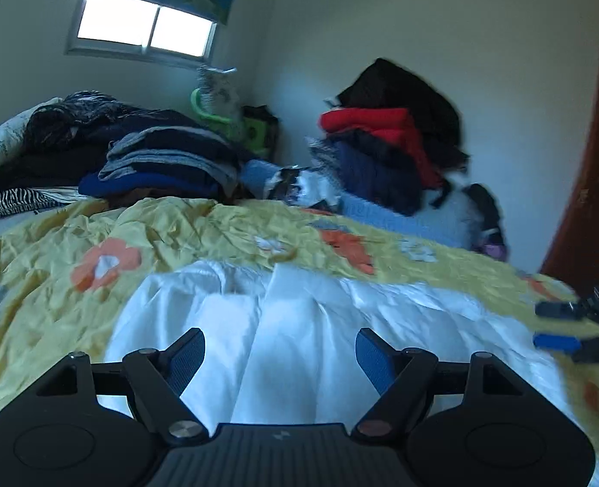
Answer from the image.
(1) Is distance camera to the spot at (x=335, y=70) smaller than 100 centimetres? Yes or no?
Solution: no
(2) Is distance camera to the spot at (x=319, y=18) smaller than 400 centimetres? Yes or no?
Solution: yes
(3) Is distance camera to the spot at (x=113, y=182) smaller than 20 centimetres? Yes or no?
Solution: no
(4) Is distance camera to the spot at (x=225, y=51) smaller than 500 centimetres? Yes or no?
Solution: yes
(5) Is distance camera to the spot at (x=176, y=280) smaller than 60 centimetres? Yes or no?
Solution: yes
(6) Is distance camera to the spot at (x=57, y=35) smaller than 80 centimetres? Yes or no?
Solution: no
